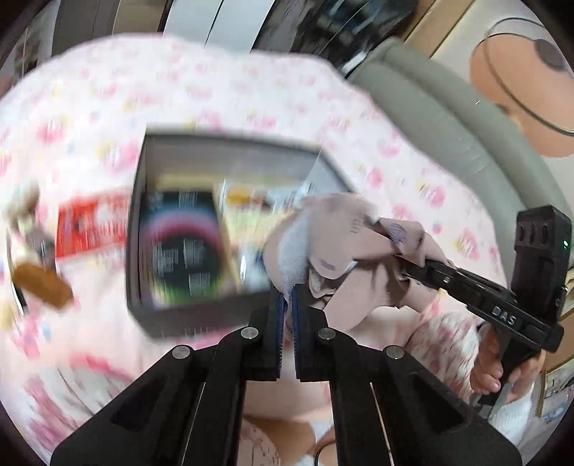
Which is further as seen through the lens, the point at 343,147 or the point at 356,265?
the point at 343,147

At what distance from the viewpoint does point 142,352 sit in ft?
0.566

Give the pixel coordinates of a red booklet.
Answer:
(90, 226)

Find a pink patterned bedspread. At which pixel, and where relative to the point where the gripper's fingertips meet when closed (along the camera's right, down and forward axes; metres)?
(215,89), offset (-0.202, -0.452, 0.383)

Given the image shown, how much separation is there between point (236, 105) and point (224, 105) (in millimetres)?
40

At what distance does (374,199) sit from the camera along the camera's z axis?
50.2 centimetres

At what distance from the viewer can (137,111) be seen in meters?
0.347

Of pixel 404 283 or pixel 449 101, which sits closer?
pixel 404 283

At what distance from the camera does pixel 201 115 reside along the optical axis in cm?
42.4

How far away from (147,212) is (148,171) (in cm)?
9.4

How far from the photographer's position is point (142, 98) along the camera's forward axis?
0.374 meters

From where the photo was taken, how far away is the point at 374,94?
98.5 cm

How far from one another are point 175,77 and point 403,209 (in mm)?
740

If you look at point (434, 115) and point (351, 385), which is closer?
point (351, 385)

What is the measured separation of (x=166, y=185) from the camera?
28.8 cm

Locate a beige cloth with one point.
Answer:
[344,243]

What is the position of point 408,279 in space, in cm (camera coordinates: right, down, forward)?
(9.0, 3.3, 14.5)

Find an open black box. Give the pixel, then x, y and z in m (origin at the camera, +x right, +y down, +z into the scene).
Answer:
(201, 319), at (-0.077, 0.077, 0.182)

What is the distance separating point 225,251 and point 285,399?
190 millimetres

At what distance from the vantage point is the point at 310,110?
66.3cm

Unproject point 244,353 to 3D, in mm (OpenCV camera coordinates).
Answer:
(-15, 43, 72)
